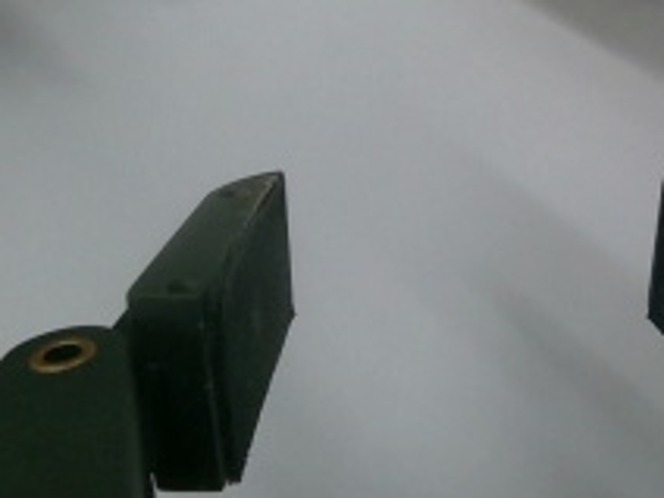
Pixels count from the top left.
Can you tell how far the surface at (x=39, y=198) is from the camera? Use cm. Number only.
22.1
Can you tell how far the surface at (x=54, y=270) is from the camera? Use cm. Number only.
20.6
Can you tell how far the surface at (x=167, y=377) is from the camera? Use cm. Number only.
7.4
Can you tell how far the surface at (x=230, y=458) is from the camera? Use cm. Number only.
7.7
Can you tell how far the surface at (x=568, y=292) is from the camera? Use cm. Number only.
15.2
